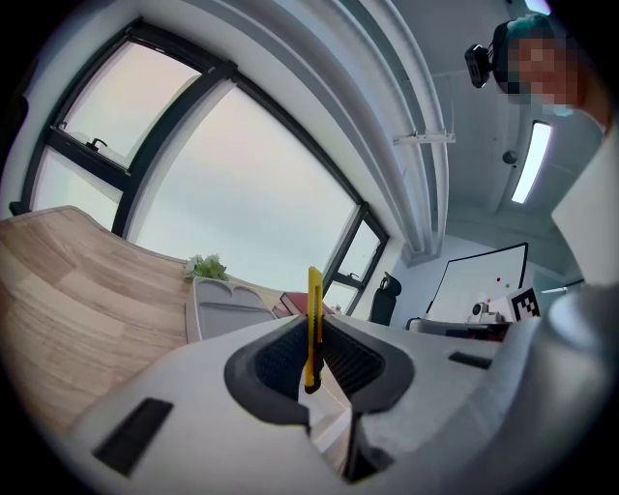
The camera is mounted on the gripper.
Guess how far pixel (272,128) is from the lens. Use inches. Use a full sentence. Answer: Measured from the camera, pixel (272,128) is 31.7 in away.
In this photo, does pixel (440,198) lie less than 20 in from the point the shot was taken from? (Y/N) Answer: N
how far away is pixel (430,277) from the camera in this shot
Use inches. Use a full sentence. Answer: From the look of it, pixel (430,277) is 85.5 in from the camera.
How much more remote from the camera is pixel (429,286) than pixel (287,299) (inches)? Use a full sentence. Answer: The camera's distance to pixel (429,286) is greater than its distance to pixel (287,299) by 64.1 in.
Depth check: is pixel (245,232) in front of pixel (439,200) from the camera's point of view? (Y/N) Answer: Y
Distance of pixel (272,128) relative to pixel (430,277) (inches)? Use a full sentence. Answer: Measured point to point, pixel (430,277) and pixel (272,128) are 122.6 in apart.
